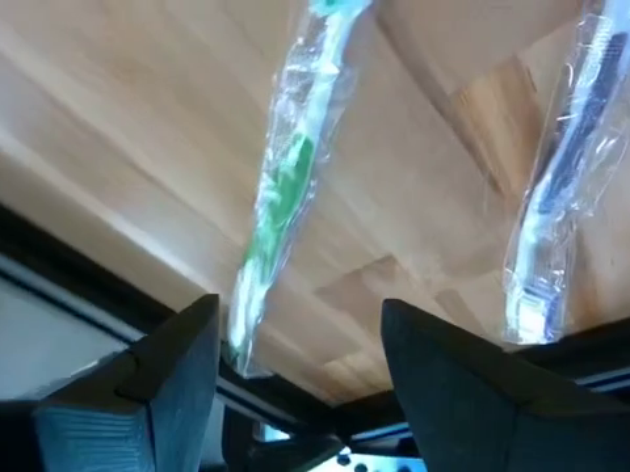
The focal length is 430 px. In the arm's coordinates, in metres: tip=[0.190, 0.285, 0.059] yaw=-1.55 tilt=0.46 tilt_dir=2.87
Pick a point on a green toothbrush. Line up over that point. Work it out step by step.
Green toothbrush: at (286, 197)
Spot straight below the gripper: (314, 196)
Offset right in the picture ~ -0.009 m
Offset up in the picture ~ 0.002 m
Picture right, in the arm's axes = (cos(yaw), sin(yaw)) = (cos(-1.55), sin(-1.55)) = (0.021, -1.000)
Picture up, in the arm's axes = (-sin(yaw), cos(yaw)) = (1.000, 0.021)
Move = offset right * picture right + offset up * picture up = -0.009 * (0.021, -1.000) + 0.002 * (1.000, 0.021) = (0.002, 0.009) m
Target = tip + move = (0.190, 0.285) + (0.002, 0.009) = (0.192, 0.294) m
Length of the move = sqrt(0.002**2 + 0.009**2) = 0.009 m
Lined up before moving (within 0.02 m)? 0.009 < 0.02, so yes
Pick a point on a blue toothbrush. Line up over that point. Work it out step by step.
Blue toothbrush: at (562, 197)
Spot straight below the gripper: (314, 196)
Offset right in the picture ~ 0.079 m
Offset up in the picture ~ 0.004 m
Picture right, in the arm's axes = (cos(yaw), sin(yaw)) = (cos(-1.55), sin(-1.55)) = (0.021, -1.000)
Picture up, in the arm's axes = (-sin(yaw), cos(yaw)) = (1.000, 0.021)
Move = offset right * picture right + offset up * picture up = 0.079 * (0.021, -1.000) + 0.004 * (1.000, 0.021) = (0.006, -0.079) m
Target = tip + move = (0.190, 0.285) + (0.006, -0.079) = (0.196, 0.206) m
Length of the move = sqrt(0.006**2 + (-0.079)**2) = 0.079 m
Lined up before moving (within 0.02 m)? 0.079 >= 0.02, so no
